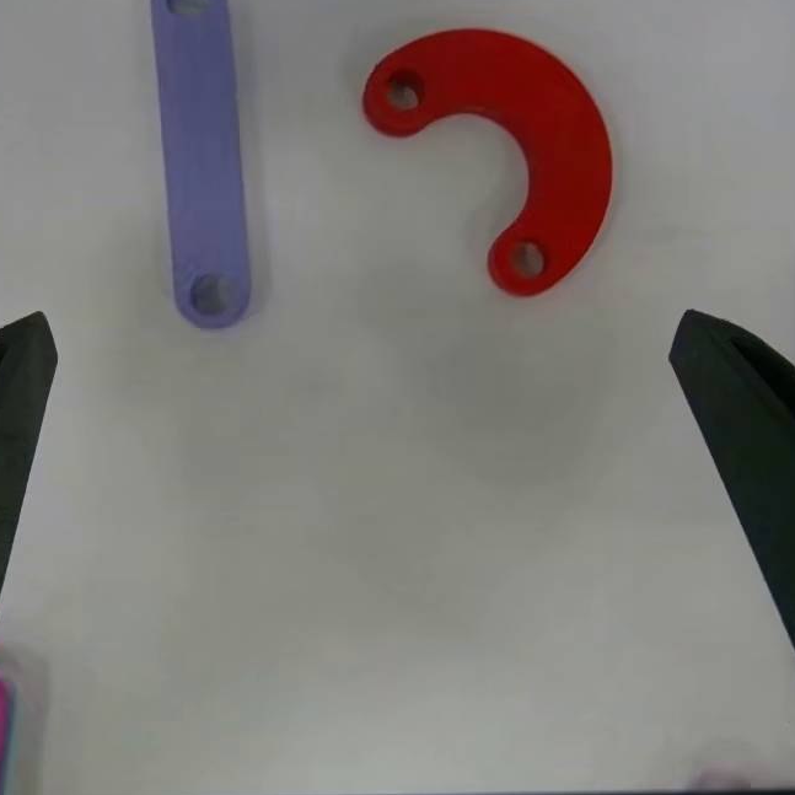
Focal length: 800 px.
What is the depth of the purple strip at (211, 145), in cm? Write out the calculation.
Real span: about 1.9 cm
Edge pixels: (162, 149), (240, 143)
Span in the image = sqrt((240 - 162)^2 + (149 - 143)^2) = 78 px
Distance from the camera = focal length * real span / span in the image = 800 * 1.9 / 78 = 19.5 cm
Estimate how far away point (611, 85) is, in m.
0.198
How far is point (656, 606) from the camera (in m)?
0.198
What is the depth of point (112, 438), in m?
0.199
